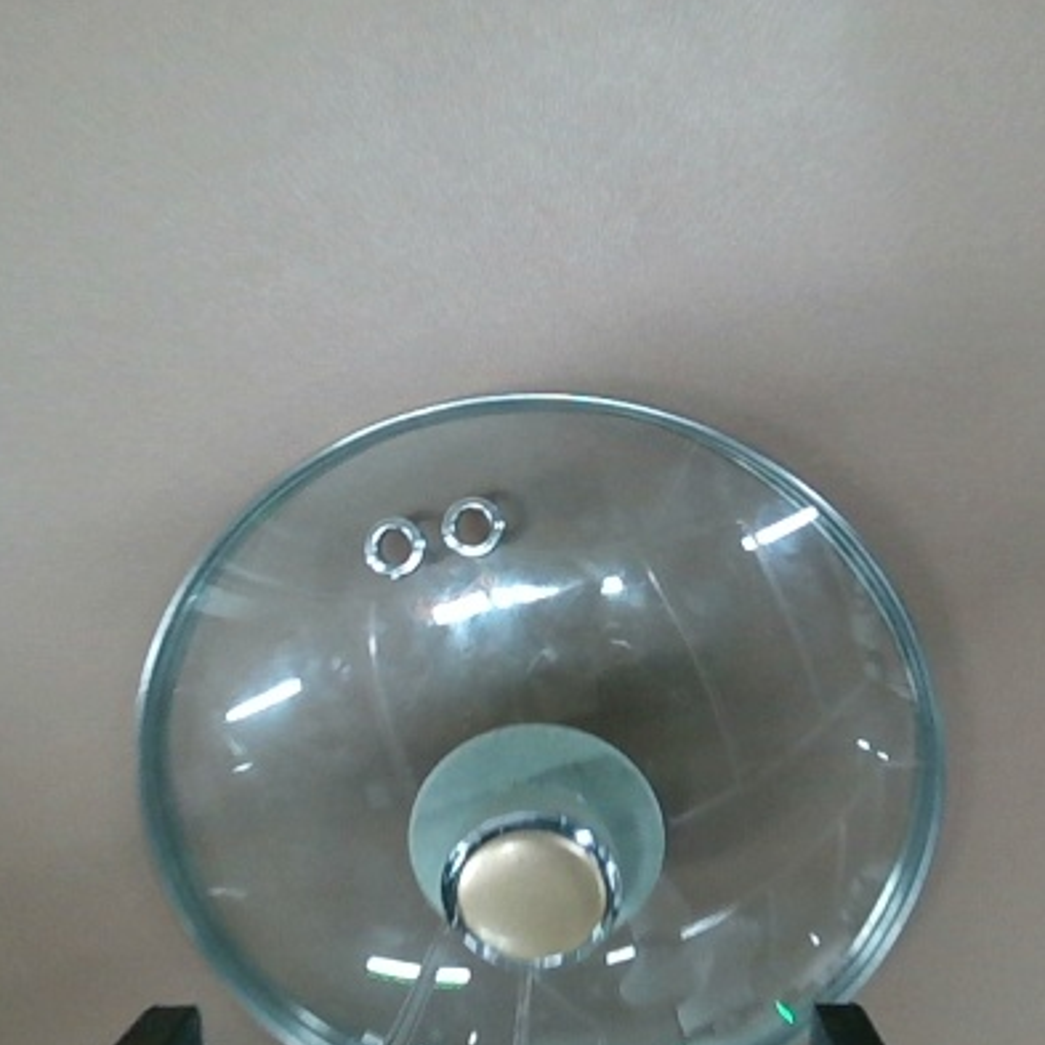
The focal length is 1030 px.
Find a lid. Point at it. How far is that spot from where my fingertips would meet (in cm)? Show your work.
Where the fingertips would meet: at (510, 1028), depth: about 16.4 cm
Lid: at (546, 759), depth: about 27.9 cm
Ahead = object depth - fingertip depth = 27.9 - 16.4 = 11.5 cm
Right of the fingertips: about 0.3 cm
Down from the fingertips: about -3.0 cm
Total distance = sqrt(ahead^2 + right^2 + down^2) = sqrt(11.5^2 + 0.3^2 + (-3.0)^2) = 11.9 cm
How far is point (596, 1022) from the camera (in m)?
0.337
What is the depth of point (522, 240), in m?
0.262
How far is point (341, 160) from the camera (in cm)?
25.5
